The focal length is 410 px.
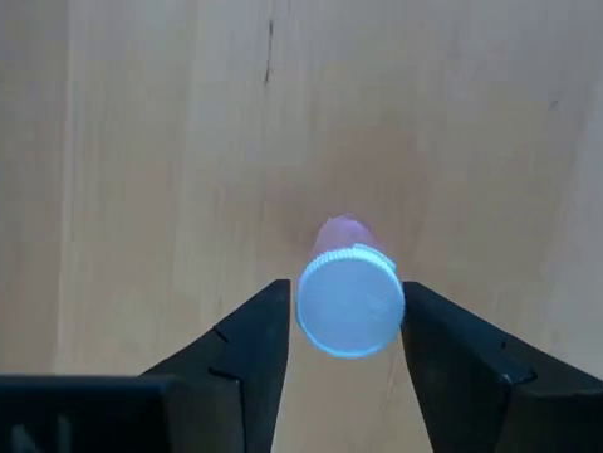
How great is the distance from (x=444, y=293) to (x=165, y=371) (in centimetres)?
12.2

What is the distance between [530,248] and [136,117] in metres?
0.156

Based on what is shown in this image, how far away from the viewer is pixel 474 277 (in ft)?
0.506

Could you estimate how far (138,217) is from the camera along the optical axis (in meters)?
0.160

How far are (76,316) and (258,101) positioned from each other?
116 millimetres

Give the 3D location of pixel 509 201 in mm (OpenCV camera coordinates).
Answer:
(77, -9, 148)

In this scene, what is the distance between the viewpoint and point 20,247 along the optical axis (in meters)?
0.166

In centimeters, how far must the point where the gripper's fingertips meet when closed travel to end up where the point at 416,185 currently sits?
6.1

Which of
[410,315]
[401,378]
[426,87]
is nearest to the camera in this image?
[410,315]

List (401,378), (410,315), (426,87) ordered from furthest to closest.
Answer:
(401,378)
(426,87)
(410,315)

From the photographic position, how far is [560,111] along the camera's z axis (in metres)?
0.140

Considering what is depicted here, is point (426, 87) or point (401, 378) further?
point (401, 378)

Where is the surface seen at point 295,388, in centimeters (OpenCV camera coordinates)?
(-0.2, 6.8, 16.9)

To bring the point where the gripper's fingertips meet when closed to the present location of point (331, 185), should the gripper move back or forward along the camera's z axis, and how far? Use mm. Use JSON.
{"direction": "forward", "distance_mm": 43}

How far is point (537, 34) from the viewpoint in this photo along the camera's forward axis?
0.136 meters

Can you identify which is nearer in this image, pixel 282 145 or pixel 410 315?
pixel 410 315

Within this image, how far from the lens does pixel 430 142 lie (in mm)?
146

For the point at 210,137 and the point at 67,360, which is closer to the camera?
the point at 210,137

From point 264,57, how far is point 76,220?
9.7 centimetres

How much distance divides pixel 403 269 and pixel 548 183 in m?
0.061

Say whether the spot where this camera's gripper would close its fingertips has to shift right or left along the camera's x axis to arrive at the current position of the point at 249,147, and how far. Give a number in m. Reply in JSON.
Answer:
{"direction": "left", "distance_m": 0.032}

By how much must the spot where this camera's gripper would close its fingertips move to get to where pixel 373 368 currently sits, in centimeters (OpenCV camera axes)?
(1.7, 3.8, 5.6)

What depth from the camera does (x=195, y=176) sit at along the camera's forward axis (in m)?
0.155

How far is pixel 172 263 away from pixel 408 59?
0.117 meters

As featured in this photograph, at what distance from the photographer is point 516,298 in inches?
6.09

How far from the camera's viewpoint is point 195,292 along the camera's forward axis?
0.164 m

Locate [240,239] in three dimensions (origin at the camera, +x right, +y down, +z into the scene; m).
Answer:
(-0.024, 0.005, 0.158)
